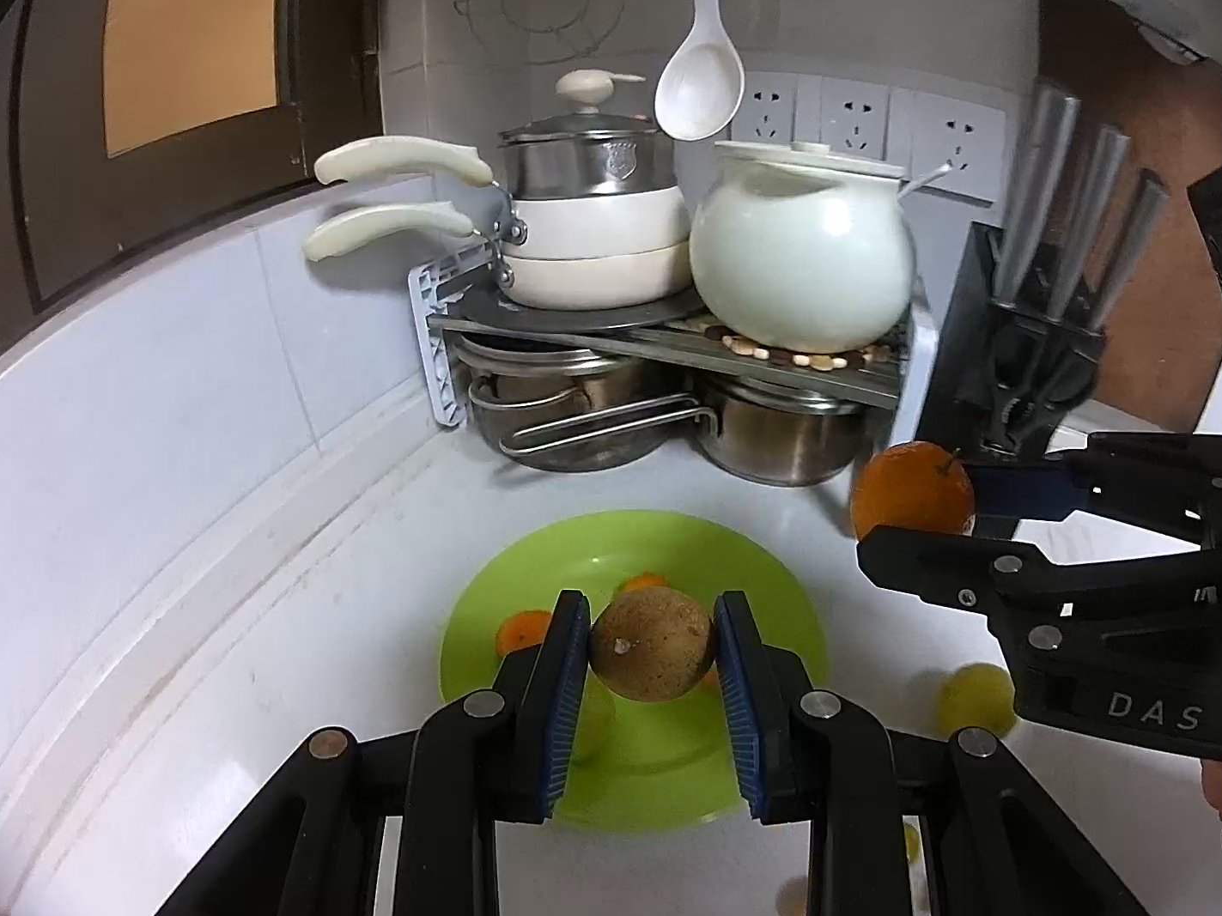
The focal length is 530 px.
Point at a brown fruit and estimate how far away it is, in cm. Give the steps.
Location: (653, 642)
Endpoints: (602, 611), (704, 678)
Apparent size = √((704 − 602)² + (678 − 611)²) = 122 px
Physical size ≈ 2.7 cm
Depth = focal length × physical size / apparent size = 530 × 2.7 / 122 = 11.7 cm
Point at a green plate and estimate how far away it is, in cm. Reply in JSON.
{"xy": [744, 566], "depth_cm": 33.7}
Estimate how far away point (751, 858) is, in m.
0.199
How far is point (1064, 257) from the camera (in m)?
0.206
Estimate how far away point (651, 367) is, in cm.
41.2
